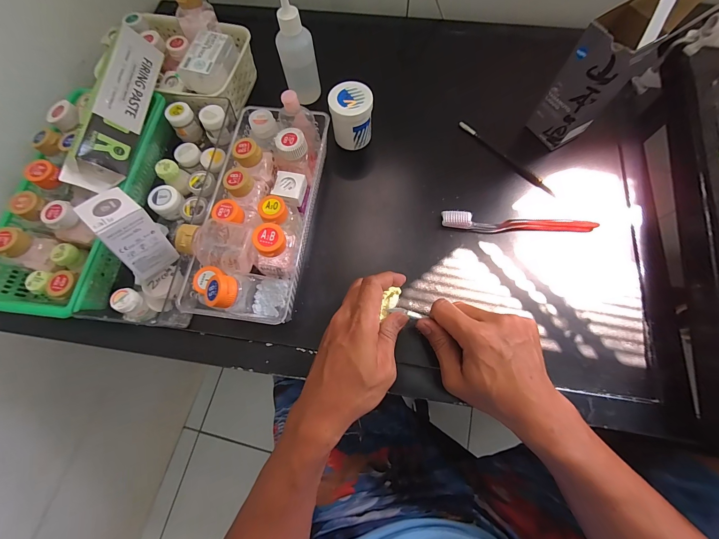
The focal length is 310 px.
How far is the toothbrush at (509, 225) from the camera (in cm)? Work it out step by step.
Edges: (441, 218), (592, 230)
Actual size parallel to the image plane ≈ 19.4 cm
Size in the image = sqrt((592 - 441)^2 + (230 - 218)^2) = 151 px
Distance from the camera = focal length * actual size / size in the image = 310 * 19.4 / 151 = 39.8 cm
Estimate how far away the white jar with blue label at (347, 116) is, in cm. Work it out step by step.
Edges: (350, 80), (350, 151)
Actual size parallel to the image plane ≈ 9.4 cm
Size in the image = 151 - 80 = 71 px
Distance from the camera = focal length * actual size / size in the image = 310 * 9.4 / 71 = 41.0 cm
